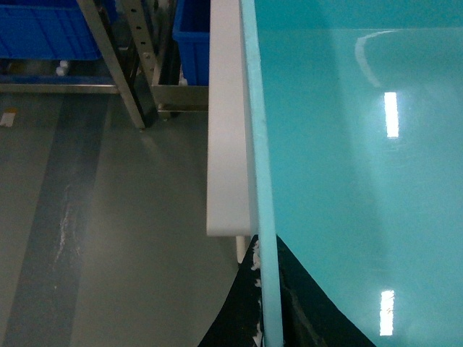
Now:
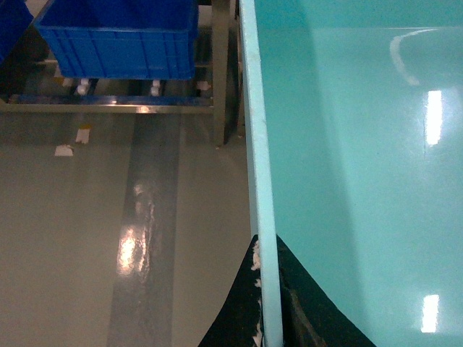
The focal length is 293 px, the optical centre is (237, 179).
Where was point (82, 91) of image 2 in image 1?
out of view
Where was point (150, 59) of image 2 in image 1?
[50, 38]
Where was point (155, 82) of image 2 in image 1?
[62, 62]
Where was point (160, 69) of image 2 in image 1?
[64, 49]
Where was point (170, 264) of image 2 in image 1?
[81, 245]
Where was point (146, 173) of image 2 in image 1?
[67, 156]
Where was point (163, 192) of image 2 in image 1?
[82, 174]
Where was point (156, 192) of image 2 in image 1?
[75, 174]
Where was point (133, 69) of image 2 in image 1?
[37, 48]
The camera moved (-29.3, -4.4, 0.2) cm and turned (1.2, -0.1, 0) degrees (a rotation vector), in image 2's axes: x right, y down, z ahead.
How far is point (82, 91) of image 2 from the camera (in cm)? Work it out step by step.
Same point in image 1: out of view, so can't triangulate
Depth by eye ≈ 92.4 cm
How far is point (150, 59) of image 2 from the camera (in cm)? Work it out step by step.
Same point in image 1: (50, 38)
Lens distortion: small
Without the rotation = (50, 38) rotated by (-1.2, 0.1, 0) degrees = (53, 46)
Disparity in x = 53 - 150 = -97 px
Pixels from centre = 53 - 237 = -184 px
Depth = (focal length · move right - pixels from centre · move ahead) / disparity = (293 · (-29.3) - (-184) · 0.2) / (-97) = (-8584.9 - (-36.8)) / (-97) = -8548.1 / (-97) = 88.1 cm
